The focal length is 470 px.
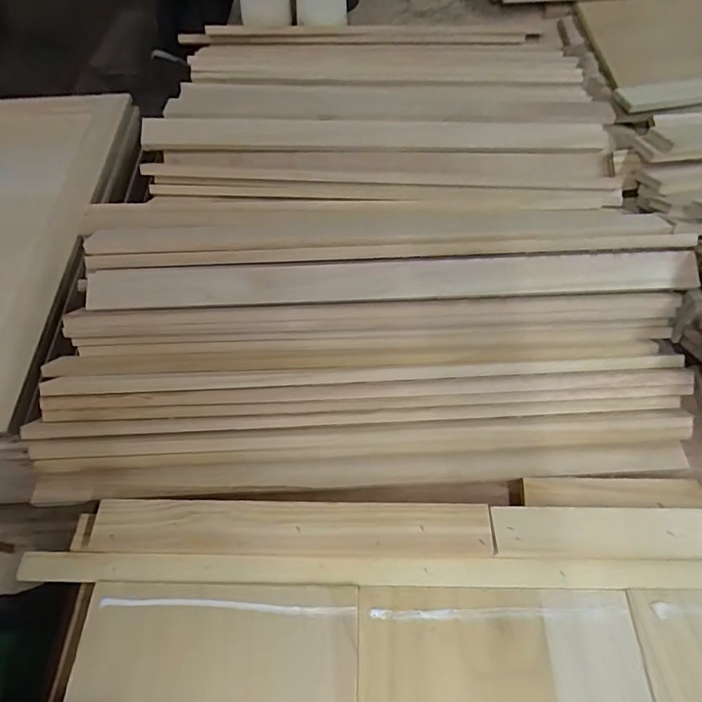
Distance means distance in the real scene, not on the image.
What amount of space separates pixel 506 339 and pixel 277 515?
0.617ft

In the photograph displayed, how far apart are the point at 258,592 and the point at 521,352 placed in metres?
0.222

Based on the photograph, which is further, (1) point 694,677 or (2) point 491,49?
(2) point 491,49

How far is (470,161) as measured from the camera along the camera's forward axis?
42.4 cm

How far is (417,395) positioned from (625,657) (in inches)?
7.06

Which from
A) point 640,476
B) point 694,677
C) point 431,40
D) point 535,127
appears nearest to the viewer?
point 694,677

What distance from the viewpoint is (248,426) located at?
299 mm

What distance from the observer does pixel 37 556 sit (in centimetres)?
28.2

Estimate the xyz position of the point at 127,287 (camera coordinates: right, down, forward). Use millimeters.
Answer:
(-155, -44, 330)

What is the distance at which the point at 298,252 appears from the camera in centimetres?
32.8

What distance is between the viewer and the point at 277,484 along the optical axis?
0.982 ft

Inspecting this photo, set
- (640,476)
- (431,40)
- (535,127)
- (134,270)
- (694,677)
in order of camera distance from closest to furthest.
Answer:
(694,677)
(640,476)
(134,270)
(535,127)
(431,40)

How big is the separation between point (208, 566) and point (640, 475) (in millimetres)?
272

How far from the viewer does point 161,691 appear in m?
0.243

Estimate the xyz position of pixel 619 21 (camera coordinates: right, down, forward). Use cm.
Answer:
(33.4, -40.9, 58.6)

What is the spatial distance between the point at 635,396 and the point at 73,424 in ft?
1.179

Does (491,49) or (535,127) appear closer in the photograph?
(535,127)

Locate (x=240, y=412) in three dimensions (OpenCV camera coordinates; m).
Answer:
(-0.070, 0.039, 0.301)

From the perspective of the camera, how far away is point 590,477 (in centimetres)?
29.8

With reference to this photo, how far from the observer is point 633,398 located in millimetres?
302

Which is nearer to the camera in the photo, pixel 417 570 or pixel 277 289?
pixel 417 570

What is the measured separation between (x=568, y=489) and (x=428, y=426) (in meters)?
0.096

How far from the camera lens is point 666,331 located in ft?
1.071
